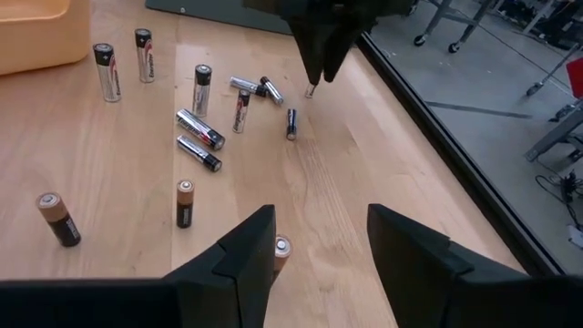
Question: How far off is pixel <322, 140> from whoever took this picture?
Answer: Pixel <322, 140> sits about 31.4 cm away.

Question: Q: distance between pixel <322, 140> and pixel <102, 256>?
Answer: Approximately 21.6 cm.

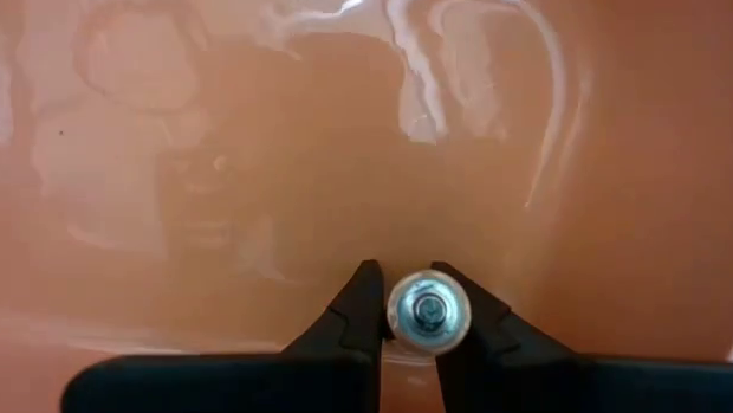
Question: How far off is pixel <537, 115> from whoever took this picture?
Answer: Pixel <537, 115> sits about 9.9 cm away.

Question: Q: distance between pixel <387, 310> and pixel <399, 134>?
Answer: Approximately 4.5 cm.

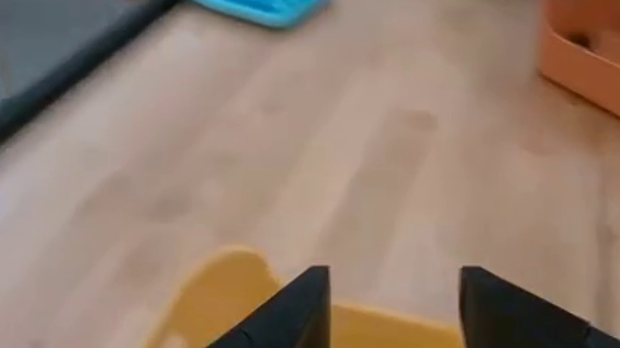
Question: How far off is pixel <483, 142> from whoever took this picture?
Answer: Pixel <483, 142> sits about 41.1 cm away.

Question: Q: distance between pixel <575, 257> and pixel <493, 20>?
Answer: Approximately 33.4 cm.

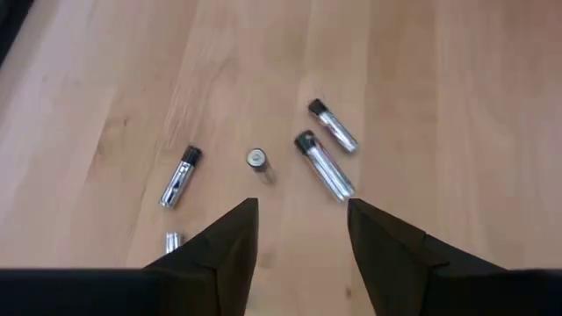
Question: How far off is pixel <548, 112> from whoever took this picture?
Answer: Pixel <548, 112> sits about 18.1 cm away.

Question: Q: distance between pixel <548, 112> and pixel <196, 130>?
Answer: Approximately 23.4 cm.

